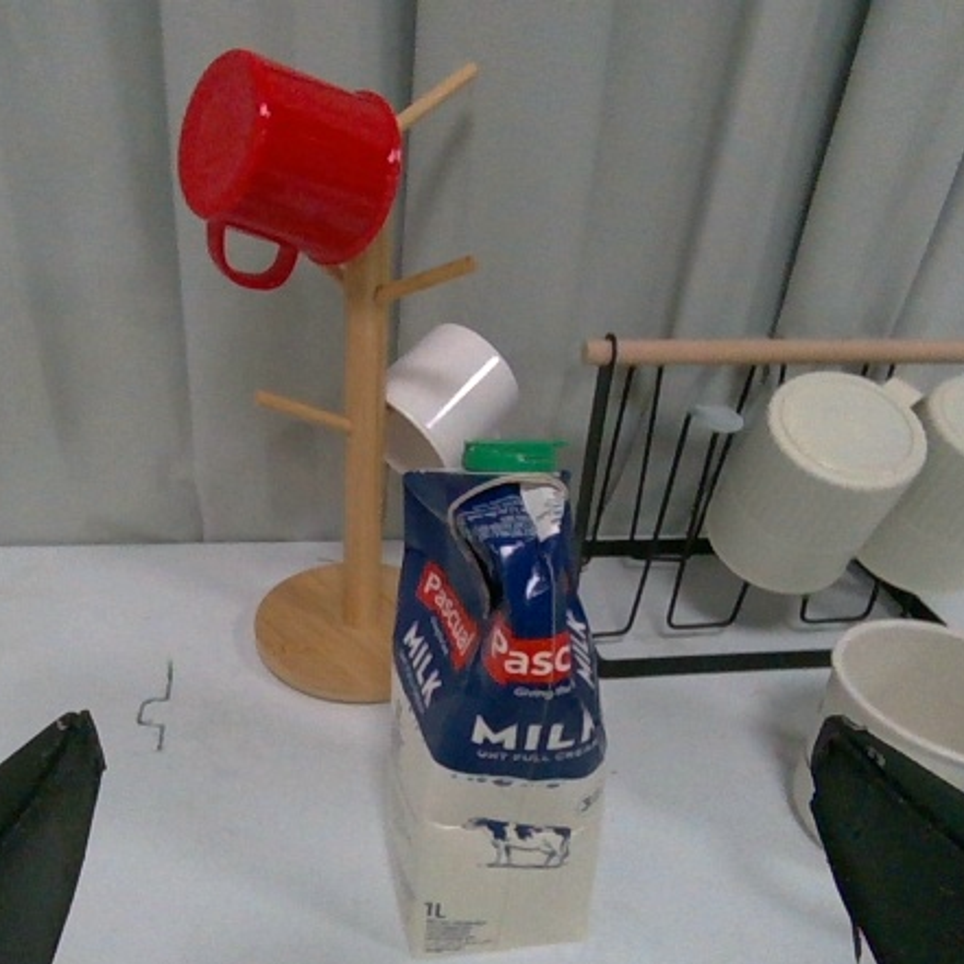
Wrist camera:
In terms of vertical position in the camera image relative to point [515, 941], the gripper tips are further up.
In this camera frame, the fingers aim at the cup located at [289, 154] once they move up.
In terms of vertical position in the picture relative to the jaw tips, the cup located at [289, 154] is further up.
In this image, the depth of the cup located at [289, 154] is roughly 332 mm.
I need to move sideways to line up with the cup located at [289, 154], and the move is 36 mm to the left.
